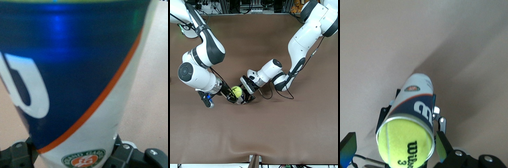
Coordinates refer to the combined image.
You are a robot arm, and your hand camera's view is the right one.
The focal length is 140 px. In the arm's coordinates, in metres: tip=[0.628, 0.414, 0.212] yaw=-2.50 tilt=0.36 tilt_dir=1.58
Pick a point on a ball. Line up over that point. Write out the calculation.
Ball: pixel (406, 144)
Going straight down, the gripper lands at: (396, 133)
Gap right in the image: about 0.014 m
Gap up in the image: about -0.003 m
Image right, in the arm's axes = (cos(yaw), sin(yaw)) = (cos(-2.50), sin(-2.50)) = (-0.801, -0.598)
Image up, in the arm's axes = (-sin(yaw), cos(yaw)) = (0.598, -0.801)
Move = gap right * image right + gap up * image up = 0.014 * (-0.801, -0.598) + (-0.003) * (0.598, -0.801) = (-0.013, -0.006) m
Target = tip + move = (0.628, 0.414) + (-0.013, -0.006) = (0.615, 0.408) m
Length of the move = sqrt((-0.013)^2 + (-0.006)^2) = 0.014 m
Lined up to begin with (within 0.02 m)? 0.014 < 0.02, so yes
